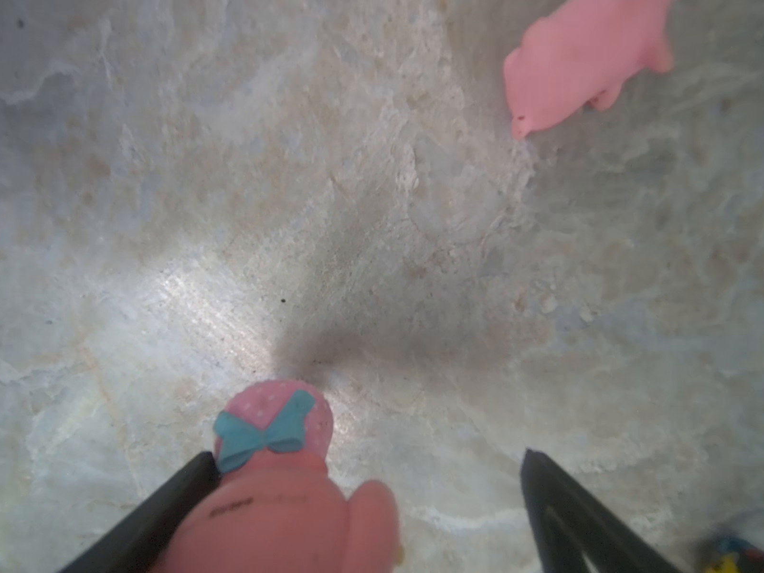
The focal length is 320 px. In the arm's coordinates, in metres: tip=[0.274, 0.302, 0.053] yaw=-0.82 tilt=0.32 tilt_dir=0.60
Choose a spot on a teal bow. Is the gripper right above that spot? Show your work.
Teal bow: at (290, 432)
Where the gripper would land: (377, 469)
Error right in the image ≈ -0.024 m
Error up in the image ≈ 0.014 m
Image right, in the arm's axes = (cos(yaw), sin(yaw)) = (cos(-0.82), sin(-0.82)) = (0.682, -0.731)
Image up, in the arm's axes = (-sin(yaw), cos(yaw)) = (0.731, 0.682)
Move = error right × image right + error up × image up = -0.024 × (0.682, -0.731) + 0.014 × (0.731, 0.682) = (-0.006, 0.027) m
Target = tip + move = (0.274, 0.302) + (-0.006, 0.027) = (0.268, 0.329) m
Length of the move = √((-0.006)² + 0.027²) = 0.028 m
Lined up (within 0.02 m)? 0.028 ≥ 0.02, so no
